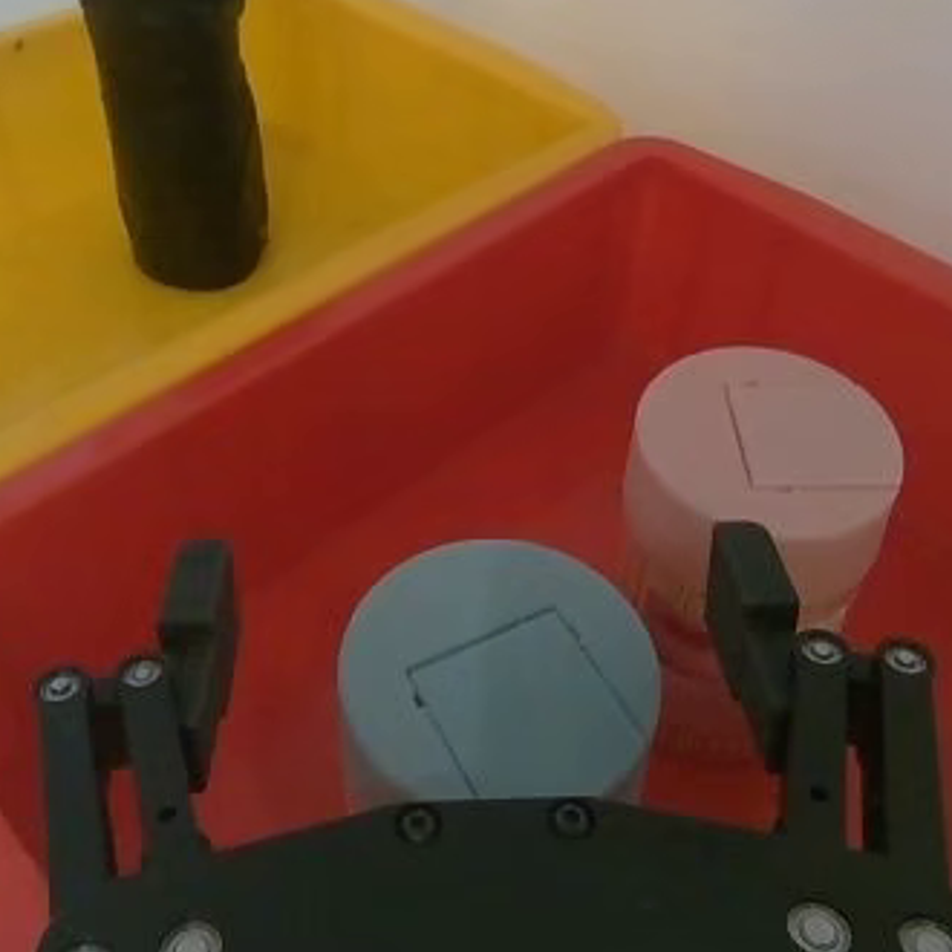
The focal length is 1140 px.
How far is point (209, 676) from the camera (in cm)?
15.1
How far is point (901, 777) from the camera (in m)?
0.131
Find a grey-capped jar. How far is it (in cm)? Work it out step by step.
Pixel: (500, 670)
Endpoints: (338, 672), (658, 667)
Size in pixels = sqrt((658 - 338)**2 + (672 - 667)**2) = 320 px
Real size ~ 5.0 cm
Distance = focal length * real size / size in pixels = 1140 * 5.0 / 320 = 17.8 cm
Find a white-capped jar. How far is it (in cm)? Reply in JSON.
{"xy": [765, 468], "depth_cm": 20.5}
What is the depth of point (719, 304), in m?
0.316
